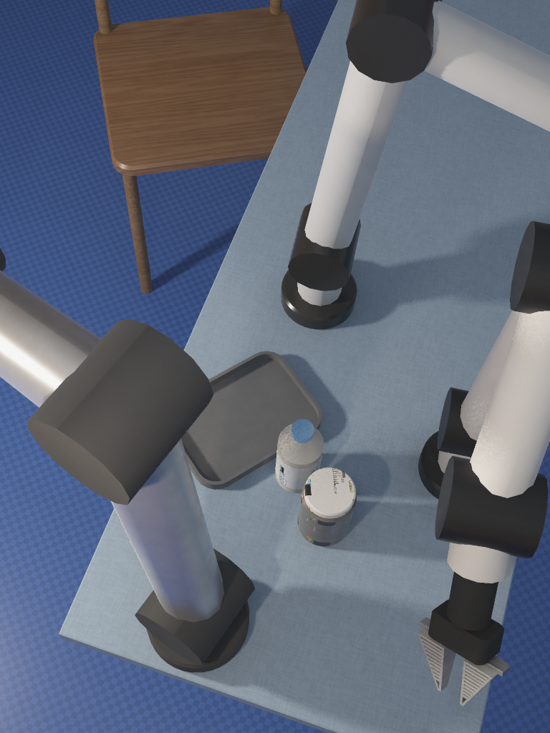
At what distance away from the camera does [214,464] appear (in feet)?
4.55

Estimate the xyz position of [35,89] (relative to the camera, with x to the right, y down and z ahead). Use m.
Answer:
(-0.658, -0.761, 2.589)

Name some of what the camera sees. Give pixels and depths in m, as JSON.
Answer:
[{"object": "bottle", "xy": [298, 454], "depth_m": 1.274}]

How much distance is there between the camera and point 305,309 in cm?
148.7

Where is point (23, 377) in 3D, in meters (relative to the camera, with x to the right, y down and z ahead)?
(-0.214, 0.009, 0.803)

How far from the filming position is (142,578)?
1.30 m

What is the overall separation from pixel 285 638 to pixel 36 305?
64.4 cm

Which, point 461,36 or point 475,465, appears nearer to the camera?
point 475,465

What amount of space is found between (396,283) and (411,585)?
0.51m

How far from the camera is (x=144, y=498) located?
2.741ft

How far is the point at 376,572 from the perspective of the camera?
1.32m

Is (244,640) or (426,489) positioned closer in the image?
(244,640)

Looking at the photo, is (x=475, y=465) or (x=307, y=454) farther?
(x=307, y=454)

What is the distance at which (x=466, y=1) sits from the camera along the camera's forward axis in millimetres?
1900

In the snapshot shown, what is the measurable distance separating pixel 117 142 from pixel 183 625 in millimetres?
1107

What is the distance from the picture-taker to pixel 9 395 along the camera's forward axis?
213.1 cm

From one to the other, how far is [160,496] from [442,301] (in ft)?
2.72

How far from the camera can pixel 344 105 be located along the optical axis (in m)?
1.13
